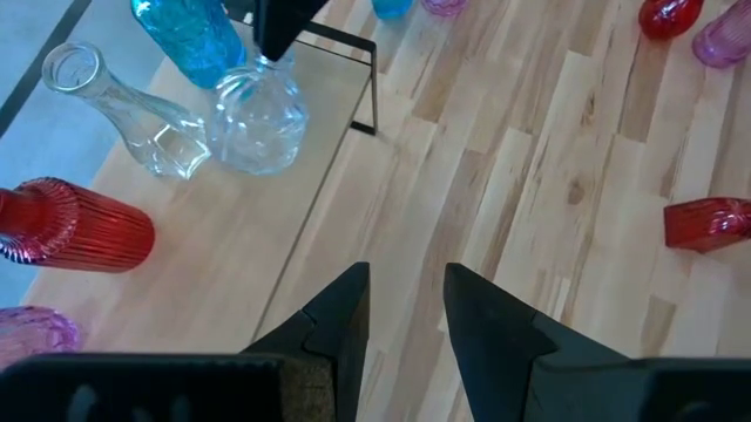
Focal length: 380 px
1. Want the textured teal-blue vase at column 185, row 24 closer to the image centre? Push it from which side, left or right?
Left.
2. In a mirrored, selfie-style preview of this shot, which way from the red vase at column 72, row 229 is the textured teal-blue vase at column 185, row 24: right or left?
Left.
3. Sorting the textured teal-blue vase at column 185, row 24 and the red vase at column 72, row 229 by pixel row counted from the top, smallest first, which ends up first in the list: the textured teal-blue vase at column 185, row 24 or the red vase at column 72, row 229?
The textured teal-blue vase.
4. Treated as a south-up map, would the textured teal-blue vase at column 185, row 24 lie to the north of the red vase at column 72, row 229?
No.
